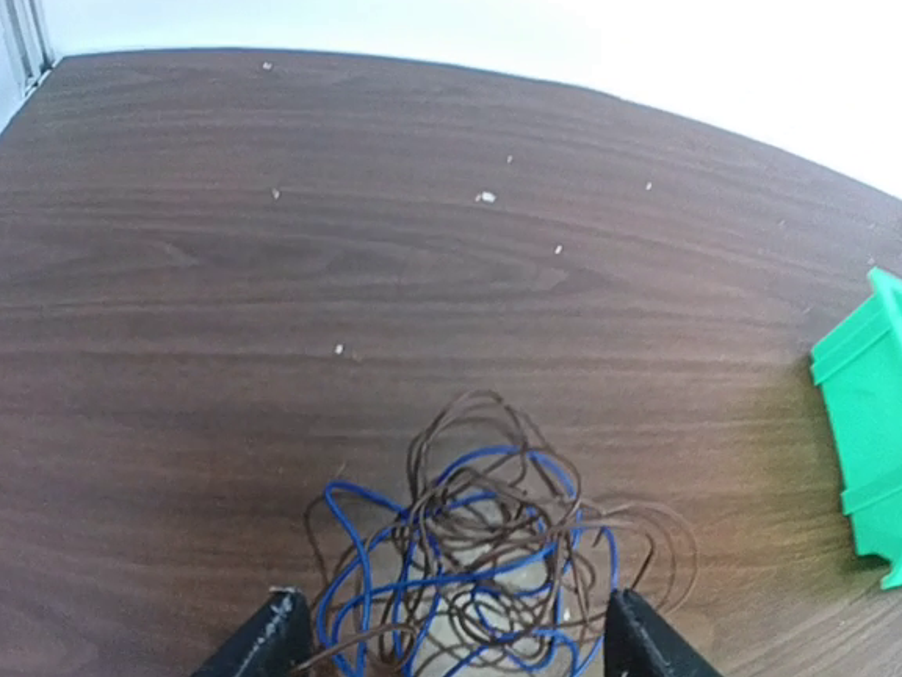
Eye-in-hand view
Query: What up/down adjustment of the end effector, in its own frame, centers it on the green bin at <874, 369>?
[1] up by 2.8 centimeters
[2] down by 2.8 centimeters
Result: [2]
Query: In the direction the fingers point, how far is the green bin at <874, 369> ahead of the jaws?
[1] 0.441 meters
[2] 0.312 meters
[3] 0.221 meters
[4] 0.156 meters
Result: [4]
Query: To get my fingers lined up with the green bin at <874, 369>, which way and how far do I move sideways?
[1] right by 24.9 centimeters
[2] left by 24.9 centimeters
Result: [1]
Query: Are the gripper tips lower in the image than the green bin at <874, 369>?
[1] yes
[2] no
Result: [1]
